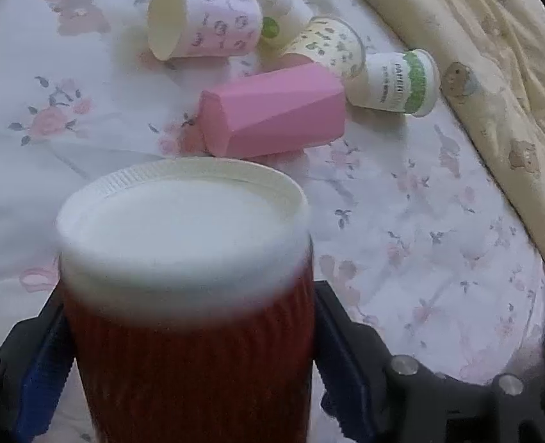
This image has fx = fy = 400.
red ribbed paper cup position in the image = x=198, y=390
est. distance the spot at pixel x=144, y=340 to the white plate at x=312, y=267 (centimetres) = Not visible.
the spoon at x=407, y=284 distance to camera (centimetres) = Not visible.
